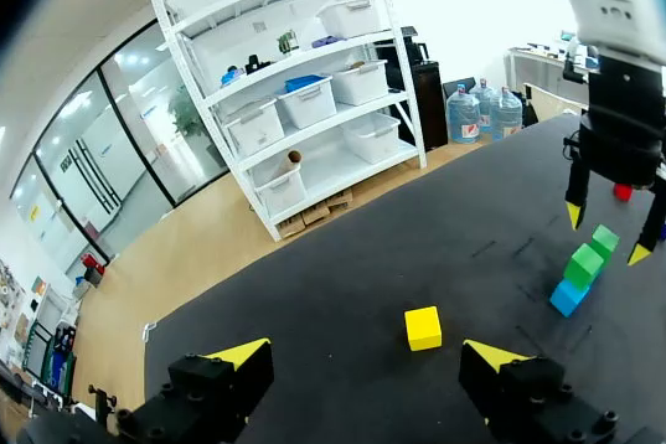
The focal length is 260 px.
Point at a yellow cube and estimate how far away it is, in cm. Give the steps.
Location: (423, 329)
Opposite edges: (406, 331), (440, 326)
Size in the image = sqrt((440 - 406)^2 + (331 - 326)^2) = 34 px
Physical size ≈ 3.0 cm
Depth = focal length * physical size / size in the image = 260 * 3.0 / 34 = 22.9 cm
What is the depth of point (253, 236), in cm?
163.9
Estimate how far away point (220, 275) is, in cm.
146.7
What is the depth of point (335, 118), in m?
1.25
